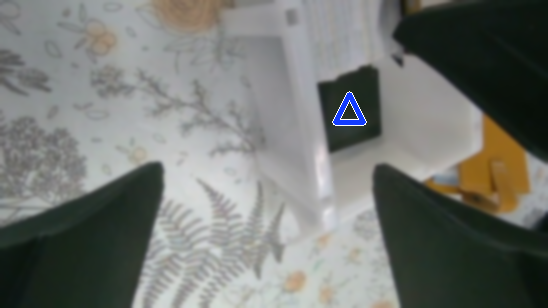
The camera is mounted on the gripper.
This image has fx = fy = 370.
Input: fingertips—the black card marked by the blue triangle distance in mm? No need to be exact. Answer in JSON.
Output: {"answer_mm": 131}
